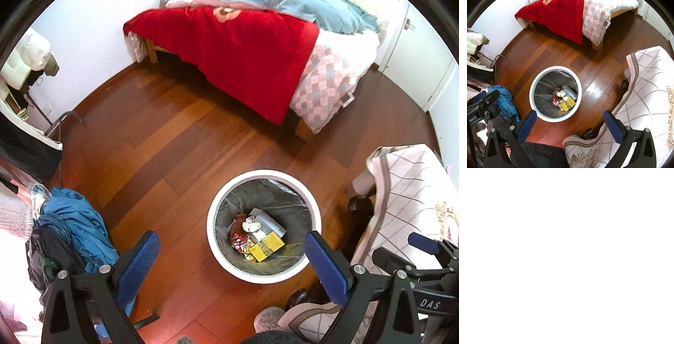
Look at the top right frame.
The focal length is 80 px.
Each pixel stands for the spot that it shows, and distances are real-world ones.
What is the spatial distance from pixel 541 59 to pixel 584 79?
19.06 inches

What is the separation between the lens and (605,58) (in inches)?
23.91

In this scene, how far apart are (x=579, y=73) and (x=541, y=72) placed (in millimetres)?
333

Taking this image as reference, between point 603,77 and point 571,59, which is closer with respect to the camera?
point 603,77

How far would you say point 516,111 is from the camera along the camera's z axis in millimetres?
580

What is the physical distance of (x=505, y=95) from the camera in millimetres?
563

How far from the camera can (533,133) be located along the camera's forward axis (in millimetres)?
564

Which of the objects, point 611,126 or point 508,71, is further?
point 508,71

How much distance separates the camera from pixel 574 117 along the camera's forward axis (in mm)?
541

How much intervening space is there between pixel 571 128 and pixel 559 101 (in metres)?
0.22

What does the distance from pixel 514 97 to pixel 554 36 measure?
84.0cm

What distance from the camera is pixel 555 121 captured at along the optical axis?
295 mm

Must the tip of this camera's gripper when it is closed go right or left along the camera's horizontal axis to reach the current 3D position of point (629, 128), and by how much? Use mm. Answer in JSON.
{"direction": "right", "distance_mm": 62}

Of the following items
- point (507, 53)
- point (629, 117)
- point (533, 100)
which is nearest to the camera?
point (629, 117)

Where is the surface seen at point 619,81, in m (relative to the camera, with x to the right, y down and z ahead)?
(0.382, -0.045, 0.536)

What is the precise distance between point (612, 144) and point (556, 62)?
2.313 ft

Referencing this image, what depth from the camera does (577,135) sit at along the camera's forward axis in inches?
19.65

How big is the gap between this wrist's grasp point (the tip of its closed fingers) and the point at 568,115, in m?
0.18

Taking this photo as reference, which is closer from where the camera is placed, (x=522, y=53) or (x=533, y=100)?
(x=533, y=100)

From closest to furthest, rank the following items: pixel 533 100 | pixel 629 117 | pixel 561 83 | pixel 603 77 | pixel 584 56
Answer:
pixel 629 117 < pixel 533 100 < pixel 561 83 < pixel 603 77 < pixel 584 56

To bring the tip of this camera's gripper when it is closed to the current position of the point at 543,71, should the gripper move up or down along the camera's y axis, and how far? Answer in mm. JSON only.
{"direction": "up", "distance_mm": 115}

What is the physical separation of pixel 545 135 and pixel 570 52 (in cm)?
75.5

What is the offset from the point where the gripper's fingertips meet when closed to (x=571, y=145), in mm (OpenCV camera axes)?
(7, 176, 111)

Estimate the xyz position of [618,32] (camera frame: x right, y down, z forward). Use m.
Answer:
(0.600, -0.679, 0.661)

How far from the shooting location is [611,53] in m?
0.61

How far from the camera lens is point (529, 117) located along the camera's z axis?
8.4 centimetres

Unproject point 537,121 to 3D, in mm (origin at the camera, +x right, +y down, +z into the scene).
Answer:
(-270, 279, 586)
